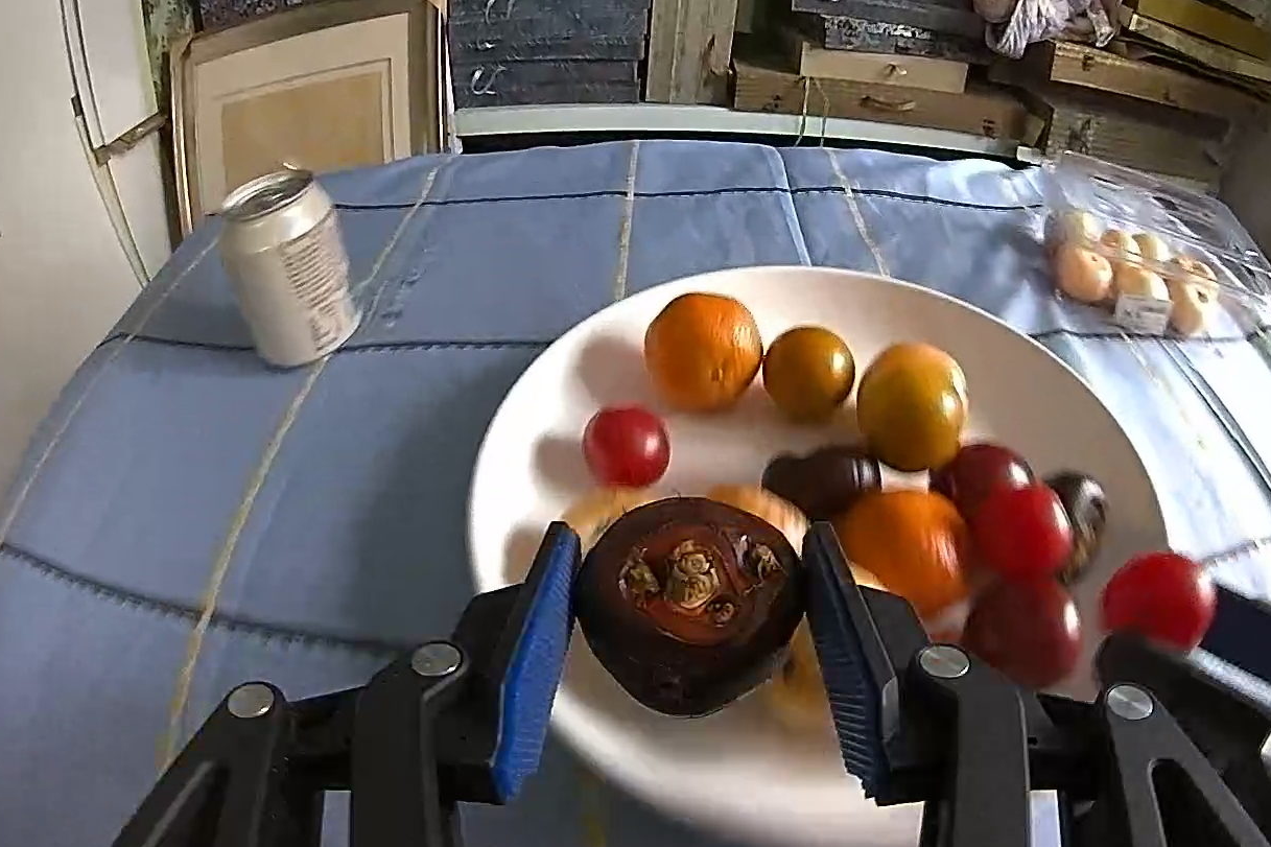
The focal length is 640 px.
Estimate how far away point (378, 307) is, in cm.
33.3
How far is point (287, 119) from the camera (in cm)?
99.1
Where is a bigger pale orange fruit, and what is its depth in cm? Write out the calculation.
Position in the image: (703, 350)
Edges: (644, 351), (762, 351)
Size in pixels = 762 - 644 = 118 px
Actual size ~ 4.7 cm
Distance = focal length * actual size / size in pixels = 640 * 4.7 / 118 = 25.5 cm
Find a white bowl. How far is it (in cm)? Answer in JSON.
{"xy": [738, 775], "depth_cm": 14.9}
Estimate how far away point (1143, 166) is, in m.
1.130
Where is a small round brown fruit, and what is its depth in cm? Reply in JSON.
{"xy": [691, 590], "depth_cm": 10.8}
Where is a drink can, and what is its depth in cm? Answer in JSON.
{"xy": [280, 241], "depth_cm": 25.0}
